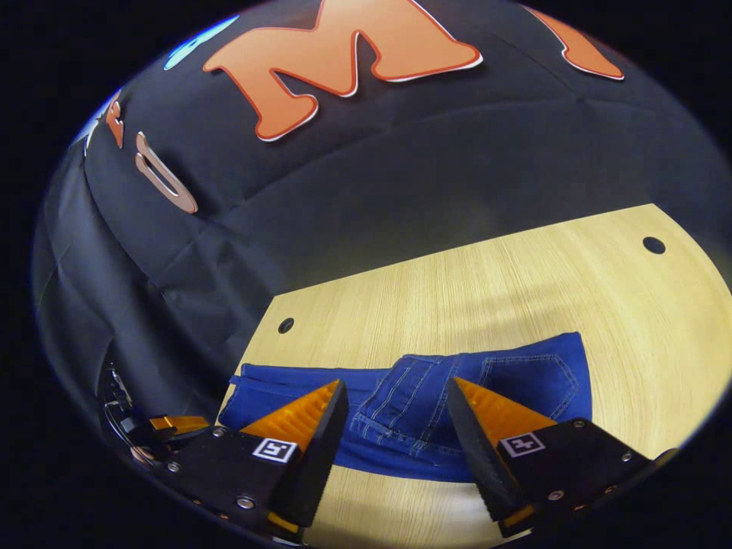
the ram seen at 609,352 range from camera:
Not visible
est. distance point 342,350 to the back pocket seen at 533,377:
0.304 m
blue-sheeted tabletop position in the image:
No blue-sheeted tabletop visible
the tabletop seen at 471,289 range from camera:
0.365 m
